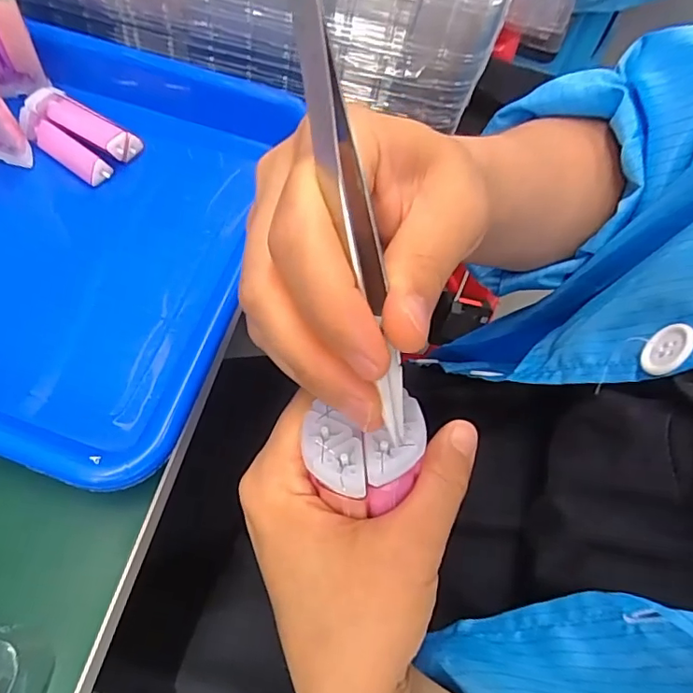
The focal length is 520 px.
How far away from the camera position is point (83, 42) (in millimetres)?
314

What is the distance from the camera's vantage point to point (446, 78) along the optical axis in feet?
1.056

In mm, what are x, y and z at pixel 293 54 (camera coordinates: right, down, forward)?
(-35, -174, 322)

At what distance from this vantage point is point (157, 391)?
0.239 m

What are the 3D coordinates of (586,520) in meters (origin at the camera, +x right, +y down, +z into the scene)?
(0.095, 0.072, 0.224)

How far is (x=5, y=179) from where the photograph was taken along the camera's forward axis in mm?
288

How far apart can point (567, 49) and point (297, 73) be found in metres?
1.266

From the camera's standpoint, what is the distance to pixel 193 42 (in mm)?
330

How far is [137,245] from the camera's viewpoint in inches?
11.05

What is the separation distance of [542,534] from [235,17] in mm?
324

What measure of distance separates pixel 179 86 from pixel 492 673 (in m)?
0.348

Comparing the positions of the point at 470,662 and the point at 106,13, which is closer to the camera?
the point at 470,662

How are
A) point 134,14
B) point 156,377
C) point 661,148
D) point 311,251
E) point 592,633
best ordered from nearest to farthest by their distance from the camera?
point 311,251 → point 592,633 → point 156,377 → point 661,148 → point 134,14

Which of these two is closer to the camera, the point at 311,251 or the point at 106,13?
the point at 311,251

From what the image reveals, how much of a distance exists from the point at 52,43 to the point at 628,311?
35.5 centimetres

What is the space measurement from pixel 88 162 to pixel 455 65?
0.705 feet

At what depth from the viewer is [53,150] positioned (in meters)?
0.294

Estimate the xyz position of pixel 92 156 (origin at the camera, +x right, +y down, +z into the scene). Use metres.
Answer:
(-0.146, -0.107, 0.285)

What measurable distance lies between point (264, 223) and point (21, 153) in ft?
0.746

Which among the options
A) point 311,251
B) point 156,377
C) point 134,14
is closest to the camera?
point 311,251

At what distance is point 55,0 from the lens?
1.073 feet

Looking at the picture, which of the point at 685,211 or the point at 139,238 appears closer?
the point at 685,211

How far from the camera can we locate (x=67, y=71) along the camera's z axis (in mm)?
323
